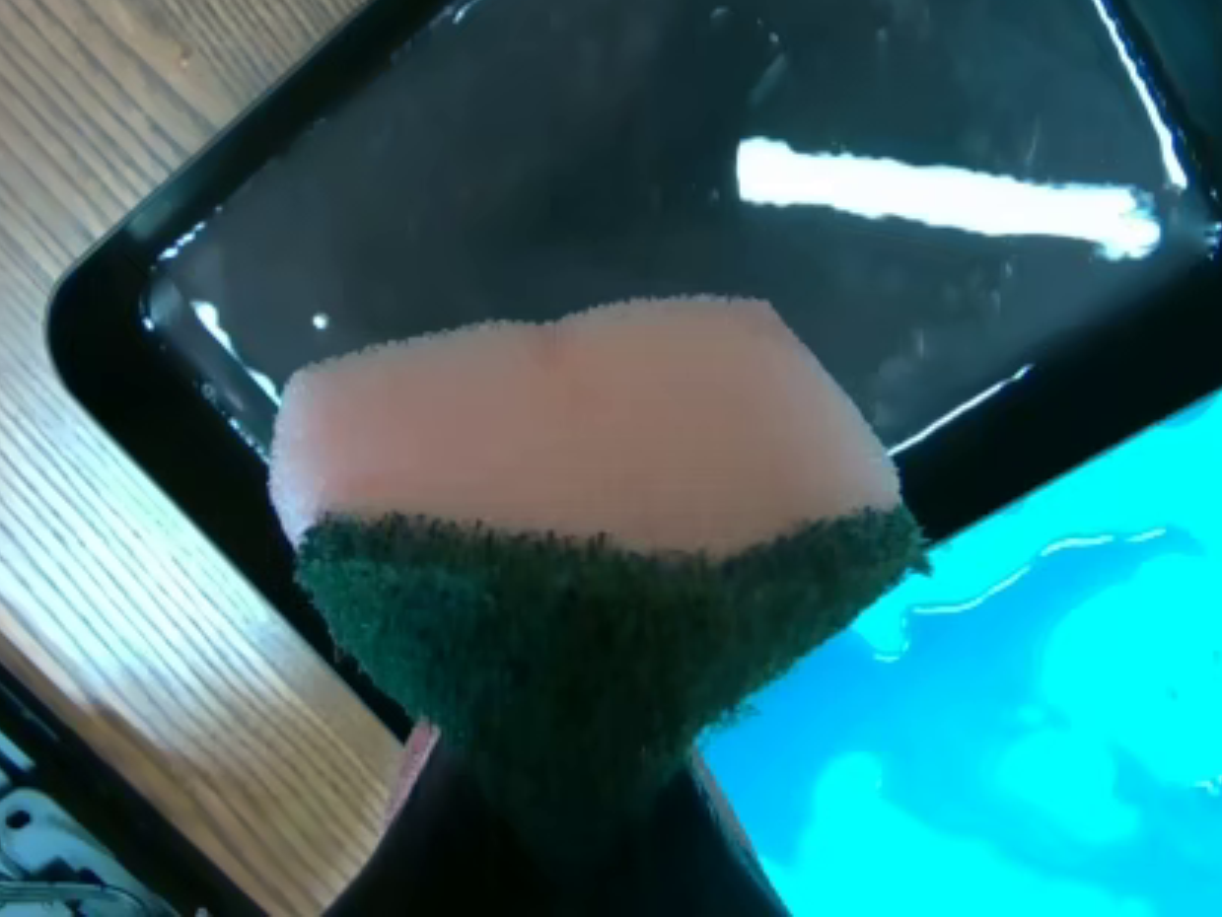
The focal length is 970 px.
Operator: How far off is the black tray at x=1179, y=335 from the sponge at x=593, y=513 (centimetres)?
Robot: ~23.3 centimeters
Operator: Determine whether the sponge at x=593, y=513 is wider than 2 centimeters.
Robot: yes
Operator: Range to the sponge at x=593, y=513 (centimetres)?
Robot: ~6.9 centimeters
